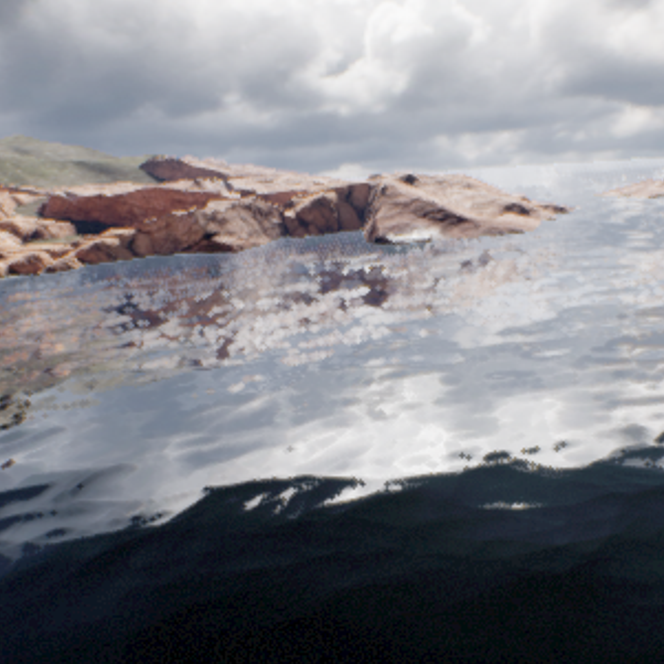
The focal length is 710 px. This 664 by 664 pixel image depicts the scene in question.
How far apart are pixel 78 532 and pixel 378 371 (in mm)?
26758

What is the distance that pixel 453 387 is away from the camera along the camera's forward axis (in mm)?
48625

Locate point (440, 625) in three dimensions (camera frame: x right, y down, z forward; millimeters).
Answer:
(3777, 10235, 23312)

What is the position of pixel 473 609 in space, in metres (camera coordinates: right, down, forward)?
(5.07, 9.96, 23.95)

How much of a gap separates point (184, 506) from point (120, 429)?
13706 mm

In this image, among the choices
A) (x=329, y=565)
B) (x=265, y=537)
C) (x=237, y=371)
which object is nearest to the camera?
(x=329, y=565)

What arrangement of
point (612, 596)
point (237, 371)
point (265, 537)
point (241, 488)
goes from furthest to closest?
point (237, 371) > point (241, 488) > point (265, 537) > point (612, 596)

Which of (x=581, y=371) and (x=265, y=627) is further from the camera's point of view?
(x=581, y=371)

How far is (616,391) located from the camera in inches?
1766

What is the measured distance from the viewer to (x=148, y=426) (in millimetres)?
46179

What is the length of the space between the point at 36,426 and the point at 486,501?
31.4 m

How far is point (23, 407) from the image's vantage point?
173 feet

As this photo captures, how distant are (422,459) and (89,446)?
67.8ft

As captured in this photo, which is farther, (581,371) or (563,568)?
(581,371)

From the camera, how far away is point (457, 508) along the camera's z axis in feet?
103

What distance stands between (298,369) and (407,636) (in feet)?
113

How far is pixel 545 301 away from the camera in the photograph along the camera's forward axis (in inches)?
2879

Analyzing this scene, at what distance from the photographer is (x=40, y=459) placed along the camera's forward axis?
4215cm

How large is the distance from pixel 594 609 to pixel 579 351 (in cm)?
3361

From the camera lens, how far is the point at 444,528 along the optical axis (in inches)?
1174

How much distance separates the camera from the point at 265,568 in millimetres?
28105

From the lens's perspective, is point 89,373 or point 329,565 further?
point 89,373

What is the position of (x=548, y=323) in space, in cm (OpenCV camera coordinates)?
(1979, -71, 6400)
